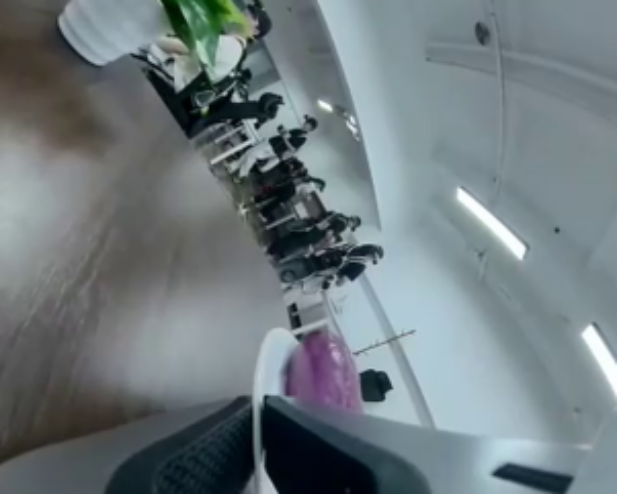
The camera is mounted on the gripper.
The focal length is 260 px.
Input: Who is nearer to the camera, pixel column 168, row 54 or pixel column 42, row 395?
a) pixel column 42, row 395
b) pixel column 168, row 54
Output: a)
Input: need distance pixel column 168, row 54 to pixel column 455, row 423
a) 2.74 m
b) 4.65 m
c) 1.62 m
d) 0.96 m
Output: b)
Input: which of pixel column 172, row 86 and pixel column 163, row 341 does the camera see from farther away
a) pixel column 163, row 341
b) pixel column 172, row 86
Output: b)
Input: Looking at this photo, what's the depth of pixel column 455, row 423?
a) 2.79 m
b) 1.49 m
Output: a)
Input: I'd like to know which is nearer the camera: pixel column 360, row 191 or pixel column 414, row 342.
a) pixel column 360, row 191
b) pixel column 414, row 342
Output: b)
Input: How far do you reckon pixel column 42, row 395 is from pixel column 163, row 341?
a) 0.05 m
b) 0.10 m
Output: b)
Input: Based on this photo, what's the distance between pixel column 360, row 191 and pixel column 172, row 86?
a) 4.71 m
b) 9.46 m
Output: a)
